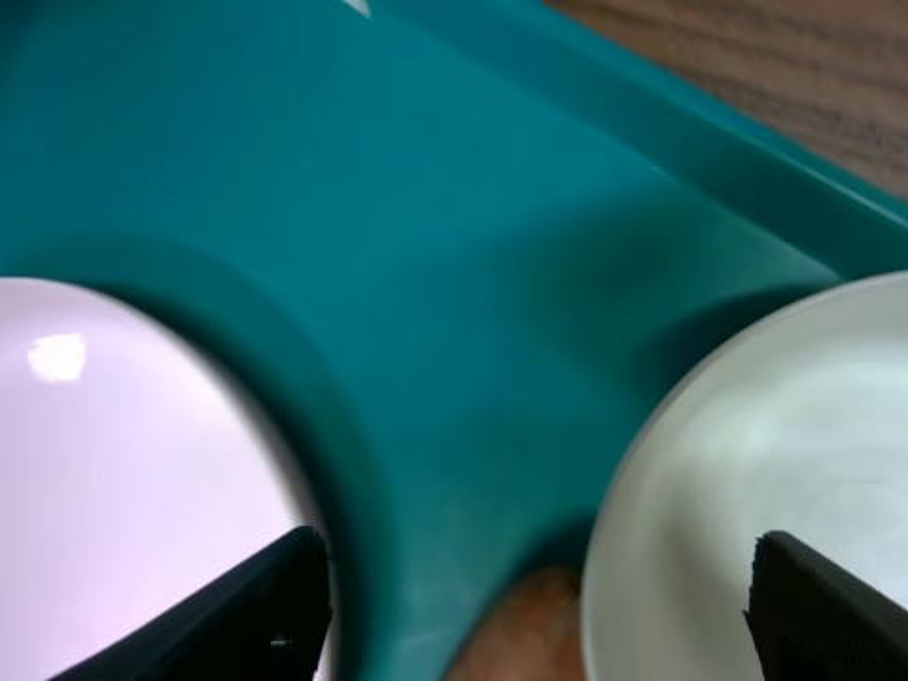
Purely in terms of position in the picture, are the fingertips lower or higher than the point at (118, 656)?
Higher
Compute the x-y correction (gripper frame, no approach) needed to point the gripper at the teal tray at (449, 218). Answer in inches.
Left 0.9 inches and up 1.3 inches
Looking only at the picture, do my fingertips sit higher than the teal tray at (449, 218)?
No
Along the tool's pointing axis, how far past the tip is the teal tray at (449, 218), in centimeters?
9.0 centimeters
